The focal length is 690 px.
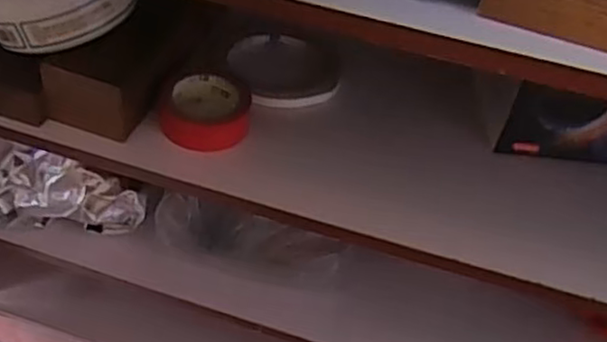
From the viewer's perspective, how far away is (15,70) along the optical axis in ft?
1.514

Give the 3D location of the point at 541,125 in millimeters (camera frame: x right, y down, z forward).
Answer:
(167, -32, 496)

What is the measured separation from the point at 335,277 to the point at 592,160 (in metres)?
0.219

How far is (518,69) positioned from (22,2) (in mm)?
307

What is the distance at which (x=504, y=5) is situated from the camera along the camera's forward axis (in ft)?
1.042

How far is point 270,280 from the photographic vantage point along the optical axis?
0.619 meters

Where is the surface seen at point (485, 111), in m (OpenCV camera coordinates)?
(0.139, -0.045, 0.538)

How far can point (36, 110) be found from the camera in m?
0.468

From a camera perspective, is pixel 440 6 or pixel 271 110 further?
pixel 271 110

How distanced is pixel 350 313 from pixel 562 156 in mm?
218

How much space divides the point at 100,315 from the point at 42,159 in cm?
24.8

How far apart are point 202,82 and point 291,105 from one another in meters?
0.071

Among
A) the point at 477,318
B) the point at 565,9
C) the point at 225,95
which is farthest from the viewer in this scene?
the point at 477,318

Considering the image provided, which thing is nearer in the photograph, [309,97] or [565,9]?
[565,9]

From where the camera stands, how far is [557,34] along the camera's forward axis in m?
0.317

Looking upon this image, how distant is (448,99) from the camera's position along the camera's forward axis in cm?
54.1

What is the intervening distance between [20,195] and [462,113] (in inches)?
15.11

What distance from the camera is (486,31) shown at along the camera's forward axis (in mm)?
321

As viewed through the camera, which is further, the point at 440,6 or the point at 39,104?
the point at 39,104

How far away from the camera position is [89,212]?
1.891ft

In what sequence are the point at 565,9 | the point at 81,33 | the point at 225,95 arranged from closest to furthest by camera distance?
the point at 565,9
the point at 81,33
the point at 225,95

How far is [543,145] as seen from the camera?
20.17 inches

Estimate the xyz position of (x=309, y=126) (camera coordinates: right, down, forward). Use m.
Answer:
(0.004, -0.034, 0.532)
